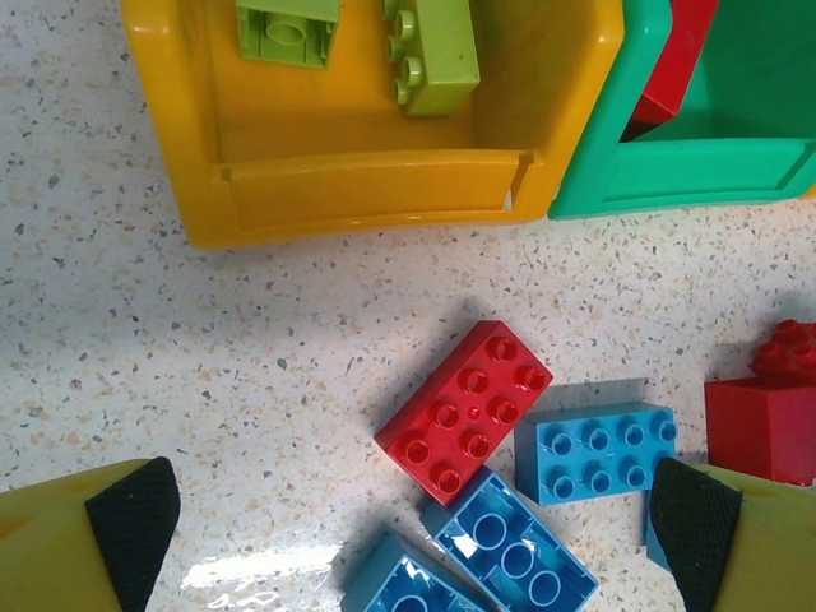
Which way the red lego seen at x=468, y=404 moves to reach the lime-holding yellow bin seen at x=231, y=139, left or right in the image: left.
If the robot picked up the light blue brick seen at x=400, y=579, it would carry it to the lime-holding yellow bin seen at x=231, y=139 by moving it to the left in the frame.
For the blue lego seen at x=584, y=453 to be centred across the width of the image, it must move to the left.
